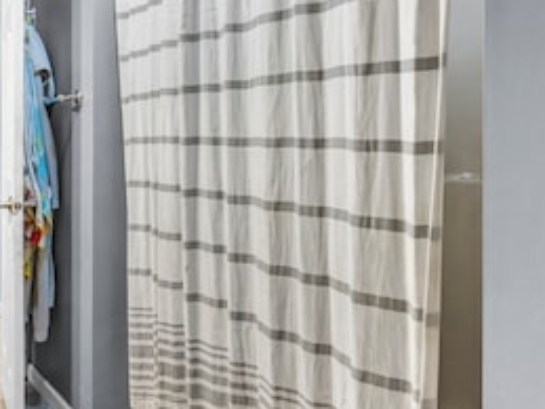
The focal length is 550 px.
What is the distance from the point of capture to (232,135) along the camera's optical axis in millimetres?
1588

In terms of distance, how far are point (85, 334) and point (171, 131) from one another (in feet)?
3.24

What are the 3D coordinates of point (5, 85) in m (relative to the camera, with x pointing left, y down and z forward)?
(1.16, -0.51, 2.19)

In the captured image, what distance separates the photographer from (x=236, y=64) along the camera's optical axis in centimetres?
156

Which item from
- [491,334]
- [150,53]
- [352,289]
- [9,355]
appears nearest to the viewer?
[491,334]

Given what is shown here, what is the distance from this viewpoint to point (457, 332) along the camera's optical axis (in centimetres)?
203

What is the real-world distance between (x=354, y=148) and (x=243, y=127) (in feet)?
1.39

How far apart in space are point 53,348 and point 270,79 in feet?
6.04

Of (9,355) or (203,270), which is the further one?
(9,355)

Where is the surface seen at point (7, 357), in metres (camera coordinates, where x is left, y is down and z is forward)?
(1.12, 0.63, 2.26)

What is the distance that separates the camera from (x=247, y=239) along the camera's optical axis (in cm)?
161

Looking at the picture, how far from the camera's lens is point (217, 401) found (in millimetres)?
1745

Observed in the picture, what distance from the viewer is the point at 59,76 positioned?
237 centimetres

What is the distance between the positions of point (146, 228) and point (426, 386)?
111 cm

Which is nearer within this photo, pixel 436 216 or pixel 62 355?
pixel 436 216

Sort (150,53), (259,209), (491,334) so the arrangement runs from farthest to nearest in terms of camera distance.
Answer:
(150,53)
(259,209)
(491,334)

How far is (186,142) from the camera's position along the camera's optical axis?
5.65 feet

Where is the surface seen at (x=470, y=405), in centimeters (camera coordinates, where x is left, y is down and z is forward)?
(-61, 63, 198)

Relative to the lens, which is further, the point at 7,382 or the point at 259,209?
the point at 7,382

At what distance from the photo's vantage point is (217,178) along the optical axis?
1.66m

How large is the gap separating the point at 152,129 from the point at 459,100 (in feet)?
3.46

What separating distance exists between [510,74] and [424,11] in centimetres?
26

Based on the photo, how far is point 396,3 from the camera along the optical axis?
1157mm
